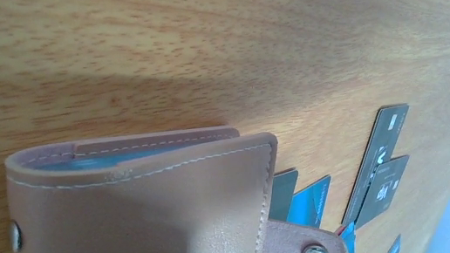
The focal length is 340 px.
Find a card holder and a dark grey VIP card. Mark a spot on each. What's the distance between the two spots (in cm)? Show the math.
Card holder: at (109, 212), depth ≈ 7.5 cm
Dark grey VIP card: at (390, 119), depth ≈ 22.5 cm
Gap in the image plane ≈ 15.5 cm
Depth gap = 22.5 - 7.5 = 15.0 cm
Straight-line distance = √(gap in the image plane² + depth gap²) = √(15.5² + 15.0²) = 21.6 cm
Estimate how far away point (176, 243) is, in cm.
9.1
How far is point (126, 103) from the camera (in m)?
0.088
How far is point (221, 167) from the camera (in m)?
0.092
